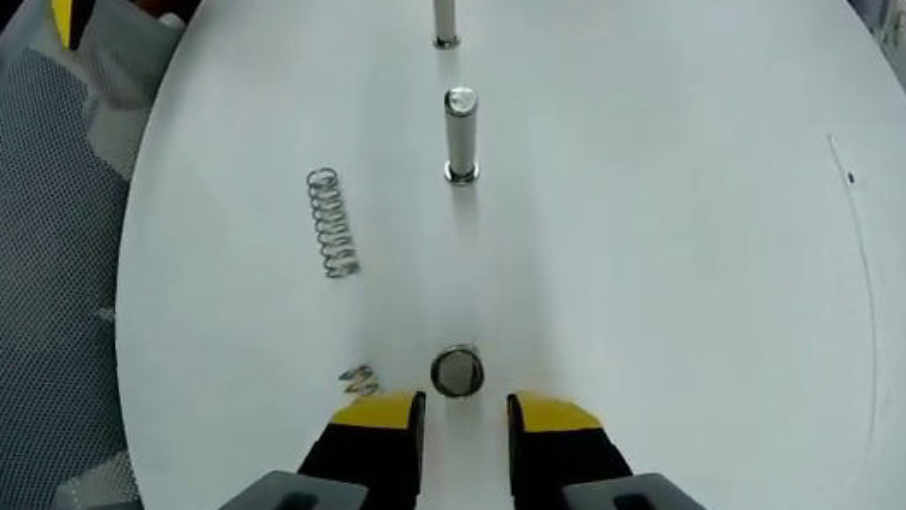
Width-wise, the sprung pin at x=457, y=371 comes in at two centimetres.
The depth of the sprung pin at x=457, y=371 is fifteen centimetres.
